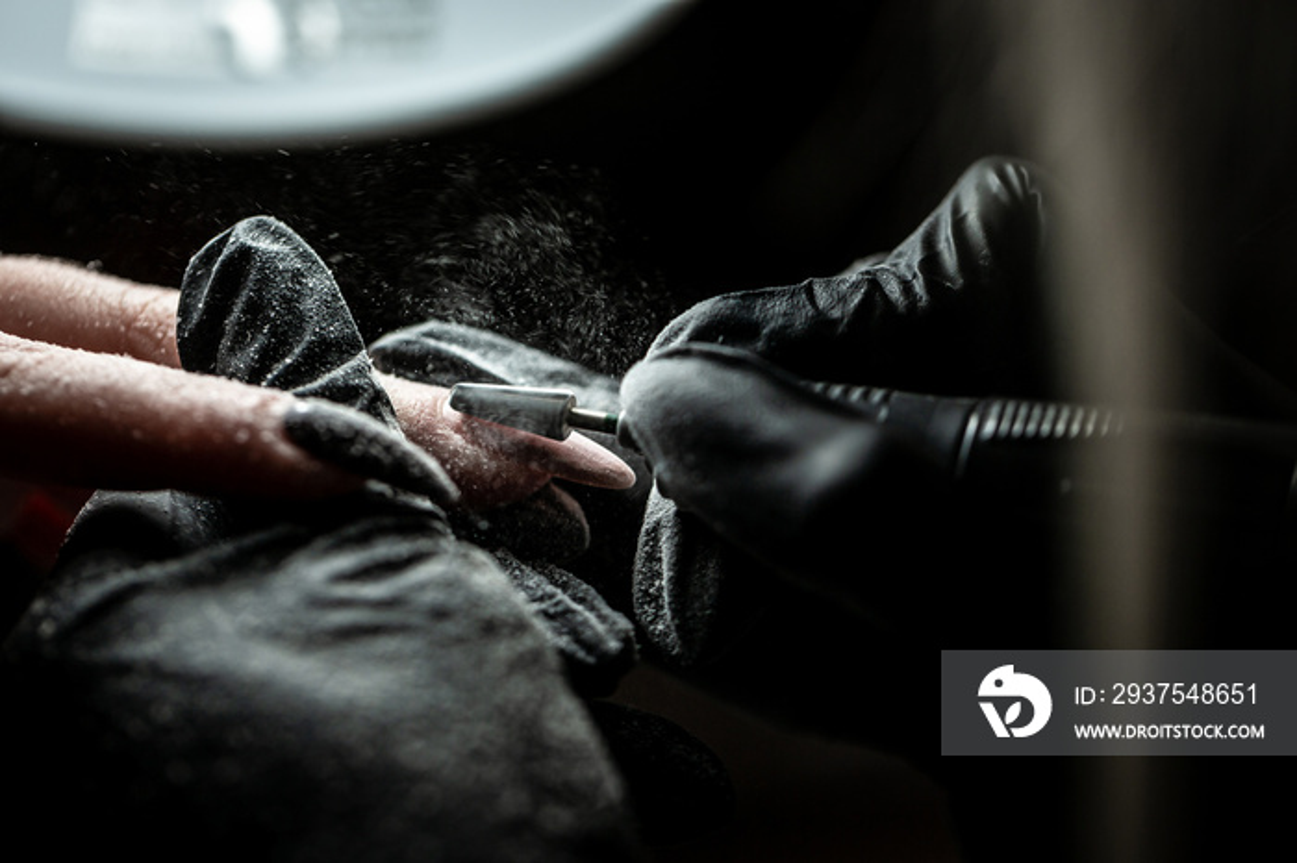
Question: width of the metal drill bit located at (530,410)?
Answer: 0.5 cm

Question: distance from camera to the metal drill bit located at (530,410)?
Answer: 11.0 cm

